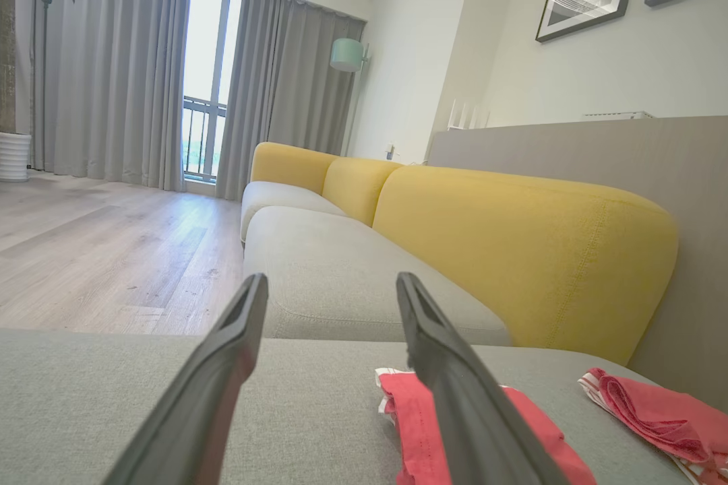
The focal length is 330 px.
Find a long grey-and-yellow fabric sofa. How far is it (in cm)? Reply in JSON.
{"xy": [330, 269], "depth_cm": 76.6}
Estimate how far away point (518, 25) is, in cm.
164.9
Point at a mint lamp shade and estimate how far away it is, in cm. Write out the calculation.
Location: (348, 54)
Opposite edges: (331, 52), (365, 57)
Size in the image = √((365 - 331)² + (57 - 52)²) = 34 px
True size ≈ 31.5 cm
Distance from the camera = focal length · true size / size in the image = 330 · 31.5 / 34 = 305.7 cm
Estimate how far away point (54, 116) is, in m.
2.92
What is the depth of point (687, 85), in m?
0.94
